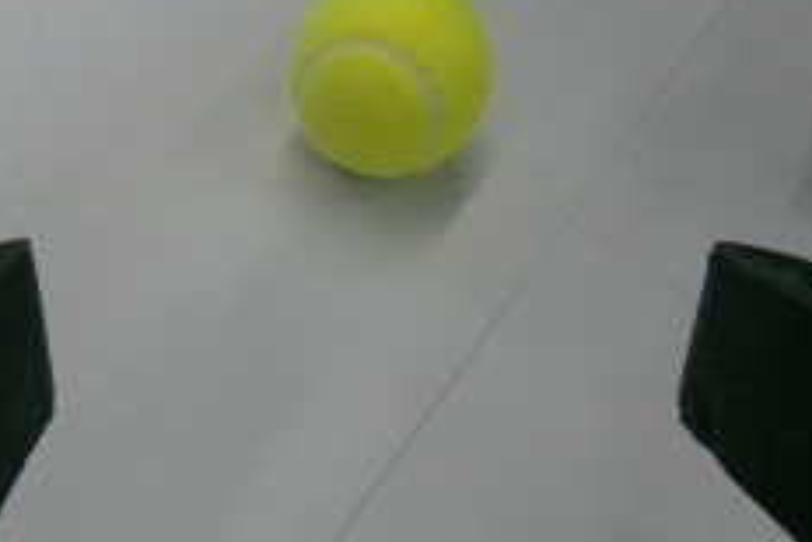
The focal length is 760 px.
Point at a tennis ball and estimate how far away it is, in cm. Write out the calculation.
Location: (390, 71)
Edge pixels: (292, 73), (488, 73)
Size in pixels = 488 - 292 = 196 px
Real size ~ 6.1 cm
Distance from the camera = focal length * real size / size in pixels = 760 * 6.1 / 196 = 23.7 cm
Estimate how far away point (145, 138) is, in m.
0.28
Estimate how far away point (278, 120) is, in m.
0.28
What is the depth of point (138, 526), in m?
0.21
